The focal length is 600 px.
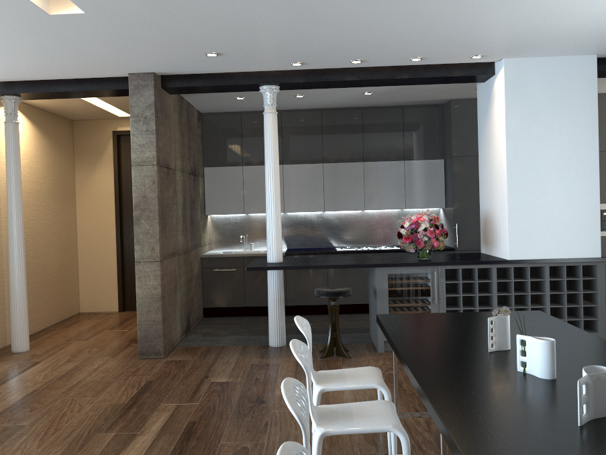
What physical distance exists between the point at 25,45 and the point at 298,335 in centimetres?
429

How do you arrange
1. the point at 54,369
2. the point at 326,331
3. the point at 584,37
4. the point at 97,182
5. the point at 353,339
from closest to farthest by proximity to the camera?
1. the point at 584,37
2. the point at 54,369
3. the point at 353,339
4. the point at 326,331
5. the point at 97,182

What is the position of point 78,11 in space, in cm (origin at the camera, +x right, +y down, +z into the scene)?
(-162, -157, 425)

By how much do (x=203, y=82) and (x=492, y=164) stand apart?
329 centimetres

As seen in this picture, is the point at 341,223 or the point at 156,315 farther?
the point at 341,223

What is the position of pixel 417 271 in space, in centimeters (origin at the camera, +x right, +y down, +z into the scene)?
(119, 46, 623)

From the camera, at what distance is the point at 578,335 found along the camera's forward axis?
3.58 m

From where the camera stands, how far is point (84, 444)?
3966mm

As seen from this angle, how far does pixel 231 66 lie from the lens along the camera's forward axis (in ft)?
19.8

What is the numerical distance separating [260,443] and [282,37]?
324cm

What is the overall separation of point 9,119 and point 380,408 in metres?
5.49

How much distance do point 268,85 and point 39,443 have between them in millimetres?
4172

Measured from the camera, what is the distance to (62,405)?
4798mm

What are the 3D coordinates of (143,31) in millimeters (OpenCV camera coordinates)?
(-1288, -1578, 4745)

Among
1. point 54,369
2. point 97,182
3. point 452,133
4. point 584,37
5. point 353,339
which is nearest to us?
point 584,37

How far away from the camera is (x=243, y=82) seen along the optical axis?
6422 millimetres

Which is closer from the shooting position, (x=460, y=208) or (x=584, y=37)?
(x=584, y=37)

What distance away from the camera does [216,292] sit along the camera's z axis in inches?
334

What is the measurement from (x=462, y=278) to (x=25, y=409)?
4381 mm

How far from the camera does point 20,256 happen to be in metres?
6.67

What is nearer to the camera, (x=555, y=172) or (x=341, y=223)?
(x=555, y=172)

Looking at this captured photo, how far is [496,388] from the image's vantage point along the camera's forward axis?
2.62 meters

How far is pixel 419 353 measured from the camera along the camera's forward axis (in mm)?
3255
